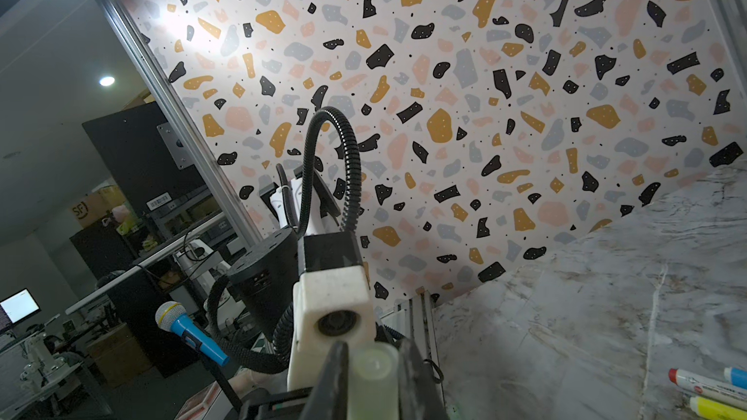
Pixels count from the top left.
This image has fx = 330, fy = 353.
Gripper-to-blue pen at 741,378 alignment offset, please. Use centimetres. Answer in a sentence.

Translate 34.2 cm to the right and 20.8 cm down.

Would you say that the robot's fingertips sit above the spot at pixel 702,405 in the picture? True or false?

True.

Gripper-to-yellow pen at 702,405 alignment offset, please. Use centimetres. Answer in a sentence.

Translate 30.3 cm to the right and 22.6 cm down.

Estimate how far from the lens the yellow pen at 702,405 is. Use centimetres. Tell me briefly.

Looks like 29.8 cm.

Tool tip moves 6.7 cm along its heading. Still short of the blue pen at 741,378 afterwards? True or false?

true

